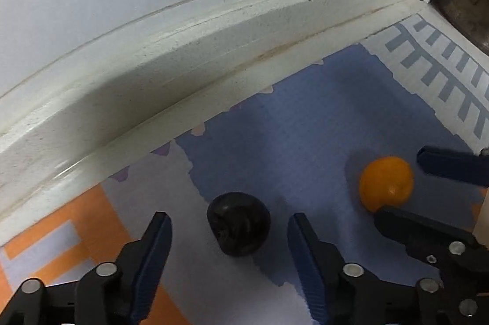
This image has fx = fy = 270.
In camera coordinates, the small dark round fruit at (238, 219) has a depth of 11 centimetres.
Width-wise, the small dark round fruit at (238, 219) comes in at 3 centimetres.
